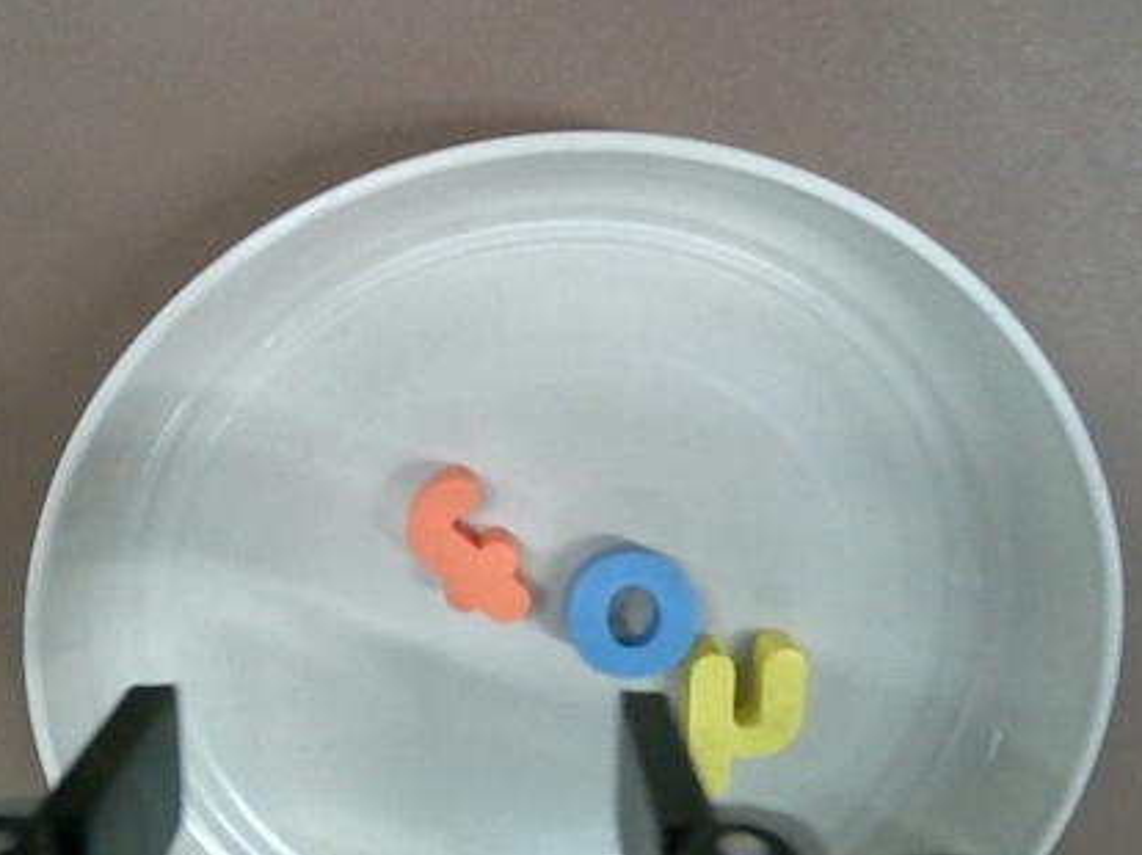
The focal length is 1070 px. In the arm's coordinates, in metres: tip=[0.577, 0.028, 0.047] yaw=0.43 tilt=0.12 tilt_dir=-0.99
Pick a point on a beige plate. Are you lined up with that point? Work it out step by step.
Beige plate: pixel (966, 335)
Going straight down, the gripper lands at: (413, 599)
Error right in the image ≈ 0.097 m
Error up in the image ≈ 0.055 m
Image right, in the arm's axes = (cos(yaw), sin(yaw)) = (cos(0.43), sin(0.43)) = (0.909, 0.417)
Image up, in the arm's axes = (-sin(yaw), cos(yaw)) = (-0.417, 0.909)
Move = error right × image right + error up × image up = 0.097 × (0.909, 0.417) + 0.055 × (-0.417, 0.909) = (0.065, 0.090) m
New position = tip + move = (0.577, 0.028) + (0.065, 0.090) = (0.642, 0.118) m
Distance to move = √(0.065² + 0.090²) = 0.111 m
Lined up (within 0.02 m)? 0.111 ≥ 0.02, so no
